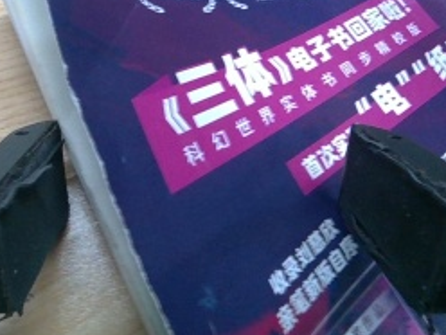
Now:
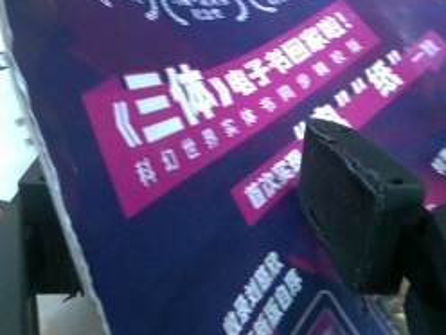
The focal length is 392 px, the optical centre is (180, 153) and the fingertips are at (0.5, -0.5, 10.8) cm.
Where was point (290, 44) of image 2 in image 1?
[352, 22]
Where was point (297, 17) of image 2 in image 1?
out of view
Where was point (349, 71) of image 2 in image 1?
[410, 52]
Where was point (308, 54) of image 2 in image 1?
[369, 33]
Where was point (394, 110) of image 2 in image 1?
out of view
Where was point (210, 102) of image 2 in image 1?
[269, 81]
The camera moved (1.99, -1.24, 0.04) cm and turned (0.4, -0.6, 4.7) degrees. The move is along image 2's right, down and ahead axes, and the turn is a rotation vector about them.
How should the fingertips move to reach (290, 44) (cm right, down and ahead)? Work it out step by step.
In image 1: (352, 22)
Lens distortion: small
Without the rotation = (352, 22) rotated by (-0.4, 0.6, -4.7) degrees = (345, 11)
Disparity in x = 345 - 290 = 55 px
Pixels from centre = 345 - 180 = 165 px
Depth = (focal length * move right - pixels from centre * move ahead) / disparity = (392 * 1.99 - 165 * 0.04) / 55 = (780.08 - 6.6) / 55 = 773.48 / 55 = 14.1 cm
Right of the camera = (x - centre x) * depth / focal length = (290 - 180) * 14.1 / 392 = 4.0 cm
Down from the camera = (y - centre y) * depth / focal length = (44 - 153) * 14.1 / 392 = -3.9 cm
Offset = (right, down, depth) - fingertips = (4.0, -3.9, 14.1) - (0.5, -0.5, 10.8) = (3.5, -3.4, 3.3) cm
Between the fingers? no
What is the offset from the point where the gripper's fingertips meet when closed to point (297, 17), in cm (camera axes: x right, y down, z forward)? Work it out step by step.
In image 1: out of view, so can't triangulate
Depth: about 14.3 cm
Right of the camera = (x - centre x) * depth / focal length = (297 - 180) * 14.3 / 392 = 4.3 cm
Down from the camera = (y - centre y) * depth / focal length = (17 - 153) * 14.3 / 392 = -5.0 cm
Offset = (right, down, depth) - fingertips = (4.3, -5.0, 14.3) - (0.5, -0.5, 10.8) = (3.8, -4.5, 3.5) cm
Between the fingers? no
